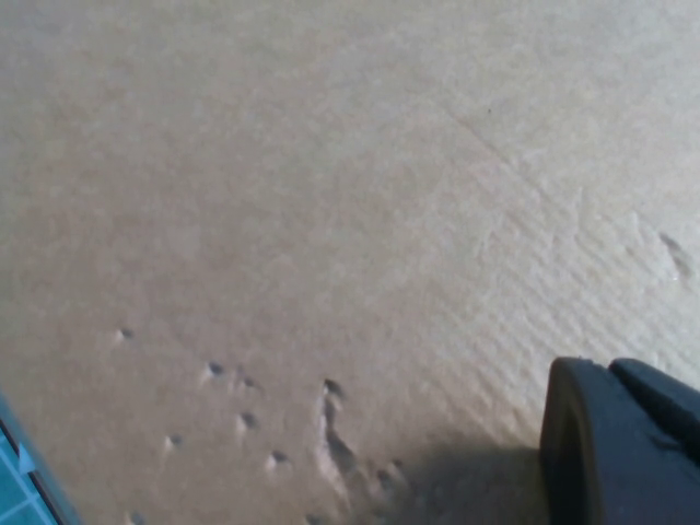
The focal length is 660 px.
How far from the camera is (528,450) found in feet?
0.40

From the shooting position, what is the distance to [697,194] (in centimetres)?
15.9

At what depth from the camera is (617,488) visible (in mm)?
77

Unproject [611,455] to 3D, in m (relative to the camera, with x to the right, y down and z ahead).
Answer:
(0.034, 0.023, 0.085)

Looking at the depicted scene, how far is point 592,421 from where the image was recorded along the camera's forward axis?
0.09 meters

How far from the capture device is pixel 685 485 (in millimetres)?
78

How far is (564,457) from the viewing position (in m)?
0.10

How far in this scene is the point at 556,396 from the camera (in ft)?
0.37

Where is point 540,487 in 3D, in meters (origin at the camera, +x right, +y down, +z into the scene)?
(0.035, 0.038, 0.118)

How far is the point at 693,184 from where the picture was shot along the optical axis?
16.0cm

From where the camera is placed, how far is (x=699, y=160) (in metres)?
0.17
